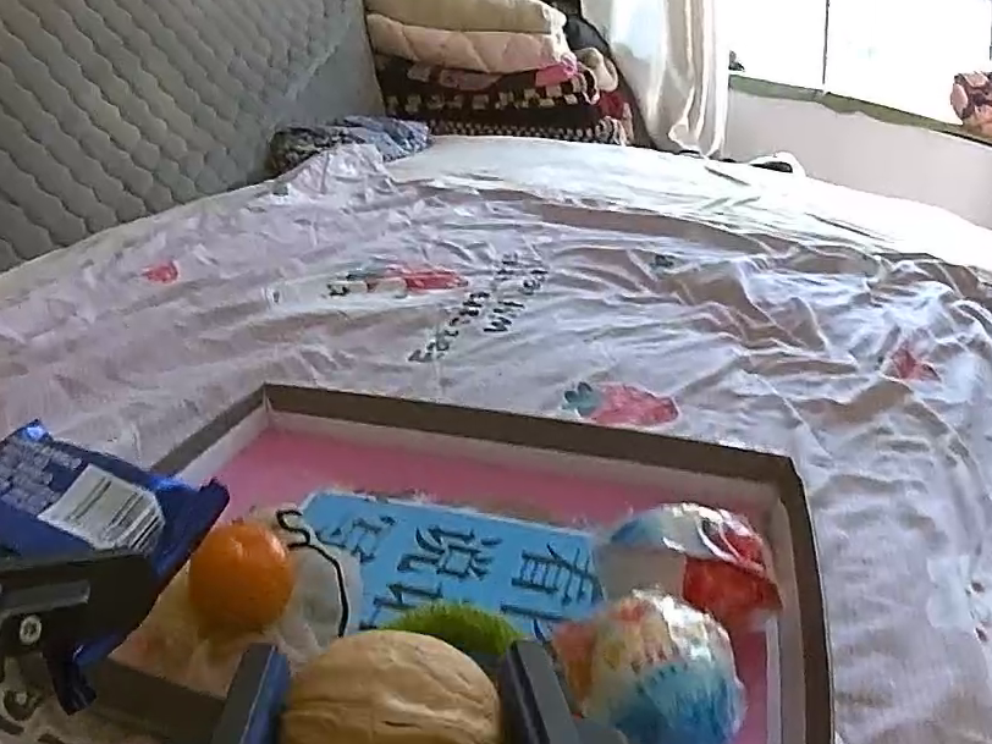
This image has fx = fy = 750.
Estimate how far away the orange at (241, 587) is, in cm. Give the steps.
Actual size: about 4.1 cm
Endpoints: (241, 521), (241, 630)
Apparent size = 630 - 521 = 109 px
Depth = focal length * actual size / apparent size = 750 * 4.1 / 109 = 28.2 cm
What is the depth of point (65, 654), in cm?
14.6
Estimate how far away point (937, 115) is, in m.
2.00
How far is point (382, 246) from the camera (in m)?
0.75
